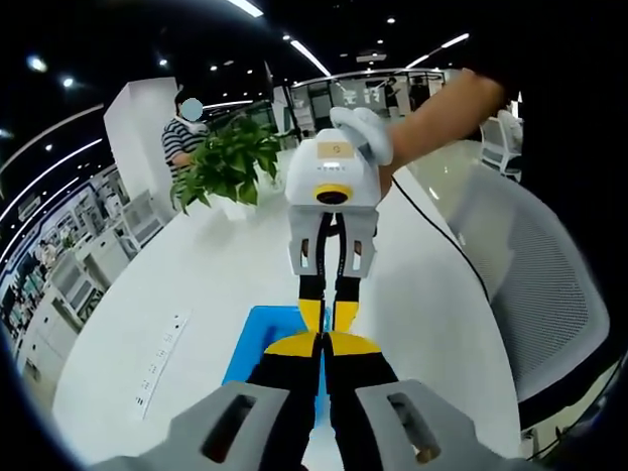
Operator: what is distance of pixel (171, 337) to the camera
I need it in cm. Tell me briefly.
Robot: The z-distance from the camera to pixel (171, 337) is 33.6 cm.
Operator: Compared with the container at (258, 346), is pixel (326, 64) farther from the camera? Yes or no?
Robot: Yes
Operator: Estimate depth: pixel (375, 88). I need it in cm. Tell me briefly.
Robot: Looking through the camera, pixel (375, 88) is about 463.4 cm away.
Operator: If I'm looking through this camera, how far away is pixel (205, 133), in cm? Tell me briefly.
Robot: The estimated depth of pixel (205, 133) from the camera is 124.5 cm.
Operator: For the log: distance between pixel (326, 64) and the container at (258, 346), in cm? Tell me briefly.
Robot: distance from pixel (326, 64) to the container at (258, 346) is roughly 589.7 cm
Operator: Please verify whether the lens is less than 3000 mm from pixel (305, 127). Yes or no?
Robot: No
